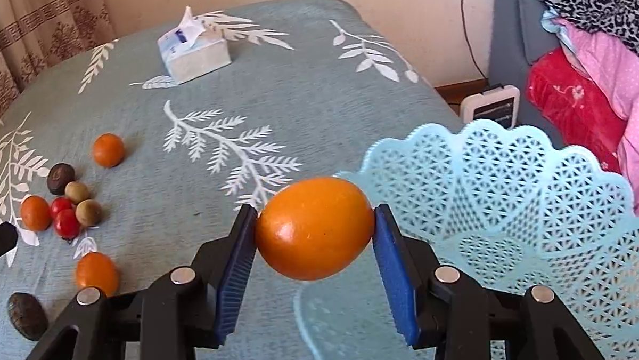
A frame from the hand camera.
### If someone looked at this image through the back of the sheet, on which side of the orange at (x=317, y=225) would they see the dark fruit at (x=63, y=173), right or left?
Right.

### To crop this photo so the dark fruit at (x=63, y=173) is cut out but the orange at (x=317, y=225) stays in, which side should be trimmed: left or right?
Left.

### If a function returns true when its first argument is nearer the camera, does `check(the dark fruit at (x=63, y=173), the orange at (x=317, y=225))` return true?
No.

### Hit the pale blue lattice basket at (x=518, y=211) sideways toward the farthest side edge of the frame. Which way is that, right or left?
Left.

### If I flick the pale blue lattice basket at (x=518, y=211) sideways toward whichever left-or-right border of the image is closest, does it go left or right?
Right.

